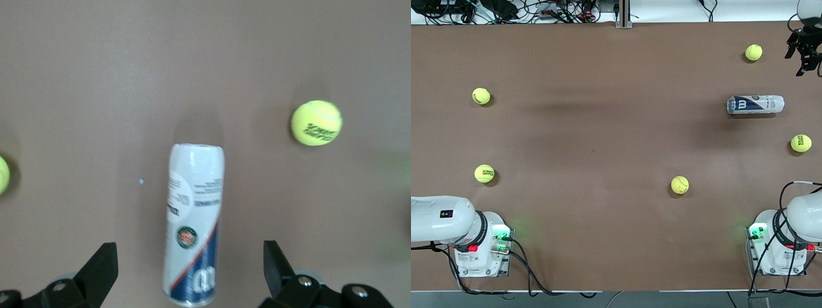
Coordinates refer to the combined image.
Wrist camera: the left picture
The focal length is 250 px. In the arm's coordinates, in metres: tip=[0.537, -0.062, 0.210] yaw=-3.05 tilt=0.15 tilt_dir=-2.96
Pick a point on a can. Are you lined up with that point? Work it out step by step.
Can: at (193, 221)
Spot straight below the gripper: (178, 189)
Error right in the image: about 0.017 m
Error up in the image: about -0.041 m
Image right, in the arm's axes = (cos(yaw), sin(yaw)) = (cos(-3.05), sin(-3.05)) = (-0.996, -0.091)
Image up, in the arm's axes = (-sin(yaw), cos(yaw)) = (0.091, -0.996)
Move = error right * image right + error up * image up = 0.017 * (-0.996, -0.091) + (-0.041) * (0.091, -0.996) = (-0.021, 0.039) m
Target = tip + move = (0.537, -0.062) + (-0.021, 0.039) = (0.516, -0.023) m
Length of the move = sqrt((-0.021)^2 + 0.039^2) = 0.044 m
Lined up (within 0.02 m)? 0.044 >= 0.02, so no
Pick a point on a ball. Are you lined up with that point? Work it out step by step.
Ball: at (316, 122)
Spot straight below the gripper: (178, 189)
Error right in the image: about 0.195 m
Error up in the image: about 0.085 m
Image right, in the arm's axes = (cos(yaw), sin(yaw)) = (cos(-3.05), sin(-3.05)) = (-0.996, -0.091)
Image up, in the arm's axes = (-sin(yaw), cos(yaw)) = (0.091, -0.996)
Move = error right * image right + error up * image up = 0.195 * (-0.996, -0.091) + 0.085 * (0.091, -0.996) = (-0.186, -0.102) m
Target = tip + move = (0.537, -0.062) + (-0.186, -0.102) = (0.351, -0.164) m
Length of the move = sqrt((-0.186)^2 + (-0.102)^2) = 0.212 m
Lined up (within 0.02 m)? 0.212 >= 0.02, so no
